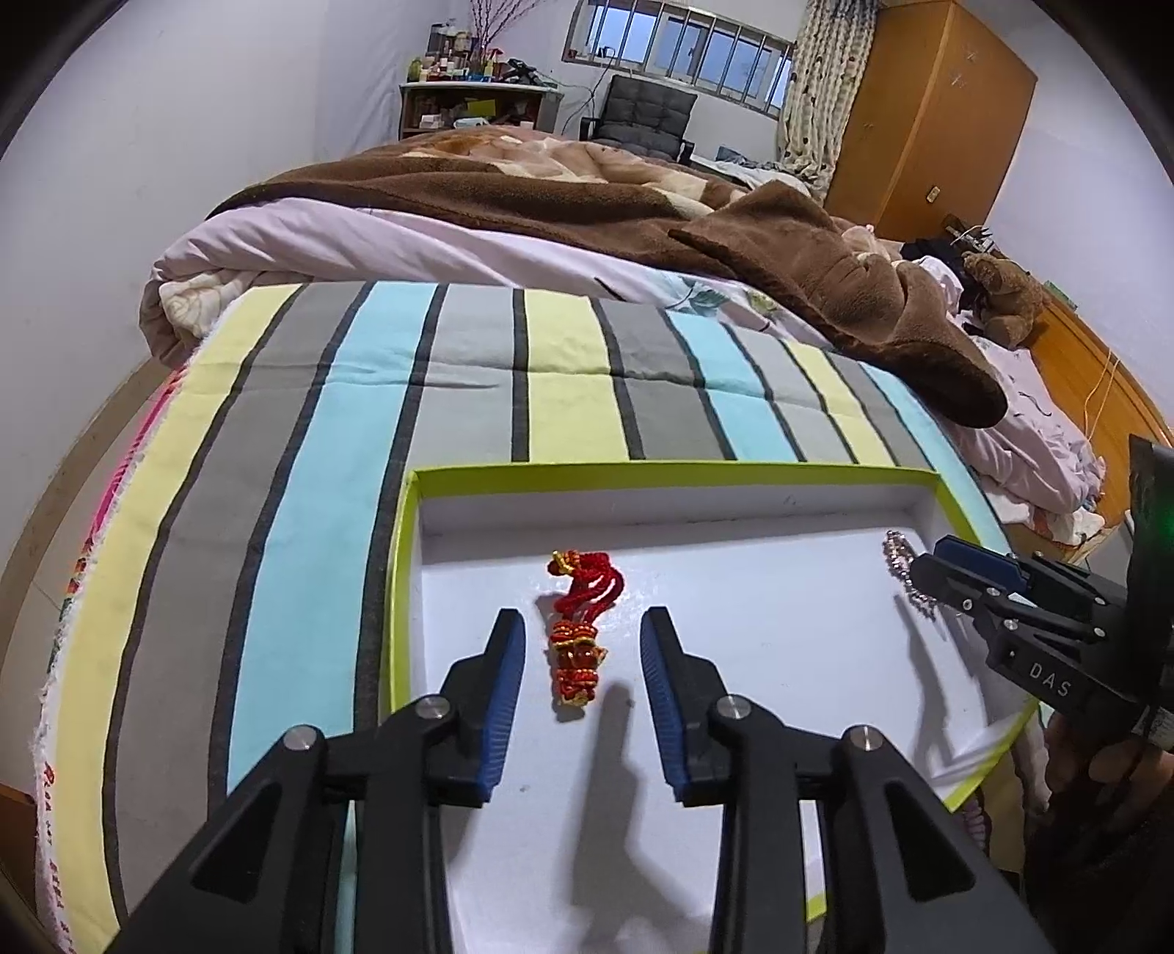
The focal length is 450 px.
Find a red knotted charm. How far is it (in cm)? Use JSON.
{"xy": [596, 581], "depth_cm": 14.0}
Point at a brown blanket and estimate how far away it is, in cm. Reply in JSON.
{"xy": [593, 197], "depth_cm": 53.4}
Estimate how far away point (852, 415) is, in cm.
28.0
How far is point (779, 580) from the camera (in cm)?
17.3
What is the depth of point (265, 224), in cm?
33.4
